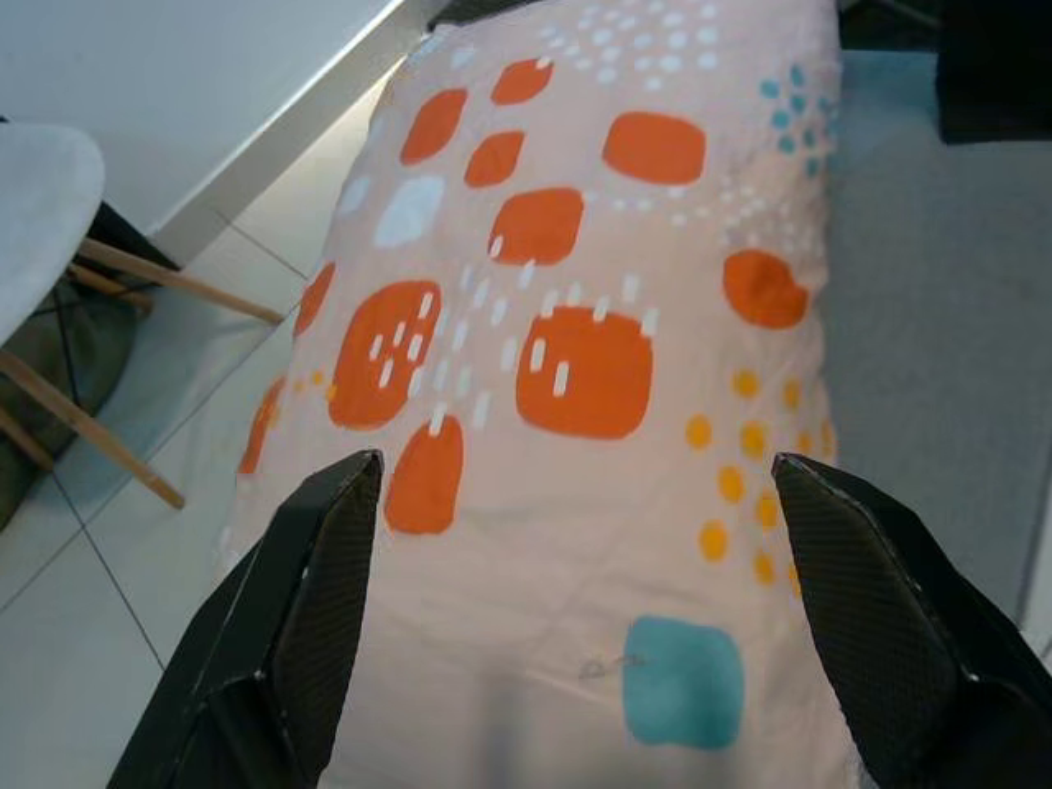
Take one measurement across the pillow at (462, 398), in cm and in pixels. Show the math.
Real size: about 31.9 cm
Endpoints: (264, 403), (824, 391)
Size in pixels = sqrt((824 - 264)^2 + (403 - 391)^2) = 560 px
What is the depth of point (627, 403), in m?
0.29
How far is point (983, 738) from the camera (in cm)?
6.6
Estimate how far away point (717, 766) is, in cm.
23.8
